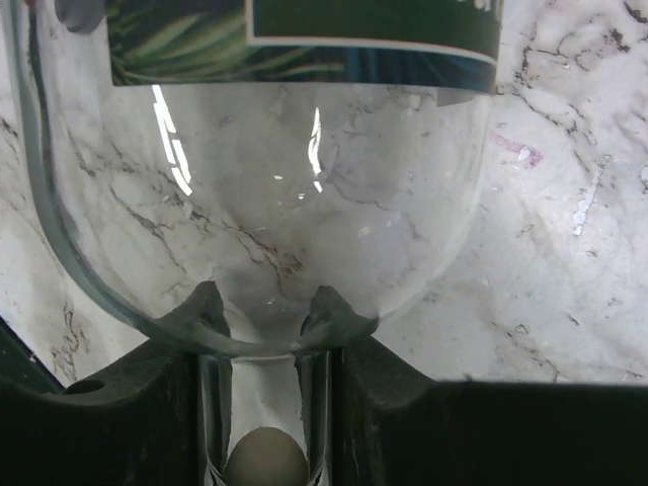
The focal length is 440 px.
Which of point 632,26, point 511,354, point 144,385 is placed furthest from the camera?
point 511,354

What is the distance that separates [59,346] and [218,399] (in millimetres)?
95

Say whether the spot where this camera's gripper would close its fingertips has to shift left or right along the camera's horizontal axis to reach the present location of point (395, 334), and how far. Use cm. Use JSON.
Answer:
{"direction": "right", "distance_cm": 4.2}

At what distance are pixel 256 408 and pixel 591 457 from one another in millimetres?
149

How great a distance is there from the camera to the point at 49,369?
17.7 cm

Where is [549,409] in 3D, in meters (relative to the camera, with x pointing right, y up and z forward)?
(0.017, -0.013, 0.034)

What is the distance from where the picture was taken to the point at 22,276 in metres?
0.168

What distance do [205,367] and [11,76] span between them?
13.1 centimetres

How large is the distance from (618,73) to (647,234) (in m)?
0.046

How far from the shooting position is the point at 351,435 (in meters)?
0.071

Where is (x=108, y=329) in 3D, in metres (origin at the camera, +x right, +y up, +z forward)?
(-0.086, -0.035, 0.168)

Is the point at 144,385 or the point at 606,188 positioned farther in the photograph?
the point at 606,188

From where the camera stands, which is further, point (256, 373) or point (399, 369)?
point (256, 373)

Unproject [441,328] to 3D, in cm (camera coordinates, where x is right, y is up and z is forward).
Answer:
(3.9, -2.8, 14.9)

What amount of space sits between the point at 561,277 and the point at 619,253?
0.017m

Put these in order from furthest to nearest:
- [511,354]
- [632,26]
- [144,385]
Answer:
[511,354]
[632,26]
[144,385]

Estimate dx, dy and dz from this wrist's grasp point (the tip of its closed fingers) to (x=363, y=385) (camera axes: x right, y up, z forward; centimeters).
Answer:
(2.4, -0.3, -7.7)

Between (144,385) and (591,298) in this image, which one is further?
(591,298)

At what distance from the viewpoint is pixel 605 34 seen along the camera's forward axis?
0.405ft

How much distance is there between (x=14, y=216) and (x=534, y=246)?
187mm

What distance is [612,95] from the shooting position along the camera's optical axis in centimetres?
12.7

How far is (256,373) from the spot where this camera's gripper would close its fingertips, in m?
0.034

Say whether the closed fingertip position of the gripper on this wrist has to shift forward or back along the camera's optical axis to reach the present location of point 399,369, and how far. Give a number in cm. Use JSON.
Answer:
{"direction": "back", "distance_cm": 6.5}

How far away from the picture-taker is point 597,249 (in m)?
0.136

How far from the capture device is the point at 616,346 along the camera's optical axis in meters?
0.142

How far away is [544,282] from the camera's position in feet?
0.462

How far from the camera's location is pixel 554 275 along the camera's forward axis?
140mm
